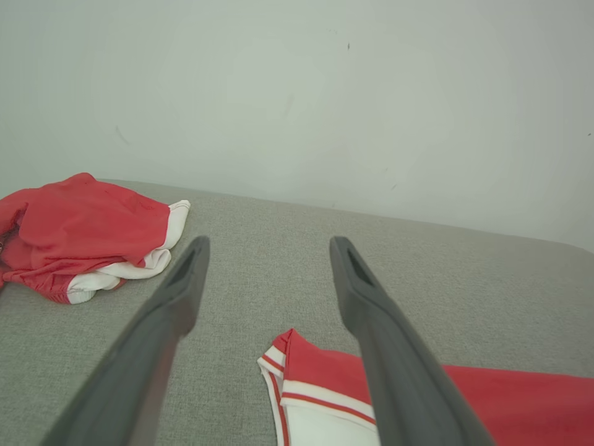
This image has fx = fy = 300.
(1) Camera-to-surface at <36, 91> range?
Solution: 473 mm
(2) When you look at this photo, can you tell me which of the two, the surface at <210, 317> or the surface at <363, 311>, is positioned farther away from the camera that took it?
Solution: The surface at <210, 317>
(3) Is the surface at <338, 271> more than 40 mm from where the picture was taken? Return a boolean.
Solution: True
